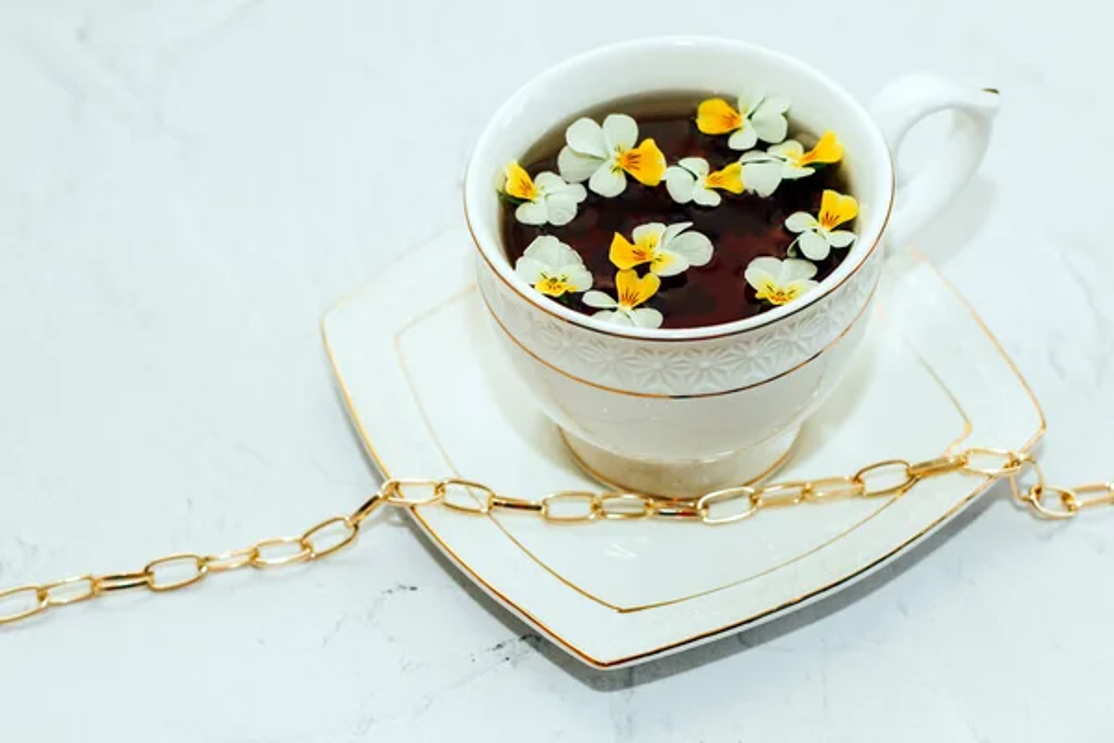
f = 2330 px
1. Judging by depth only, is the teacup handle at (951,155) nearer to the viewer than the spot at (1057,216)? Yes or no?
yes
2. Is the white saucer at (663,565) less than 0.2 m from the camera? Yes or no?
no
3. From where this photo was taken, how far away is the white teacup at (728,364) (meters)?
0.456 m
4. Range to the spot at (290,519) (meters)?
0.523 m
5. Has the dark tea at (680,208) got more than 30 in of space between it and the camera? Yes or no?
no
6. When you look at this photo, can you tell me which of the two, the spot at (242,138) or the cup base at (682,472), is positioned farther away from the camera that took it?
the spot at (242,138)
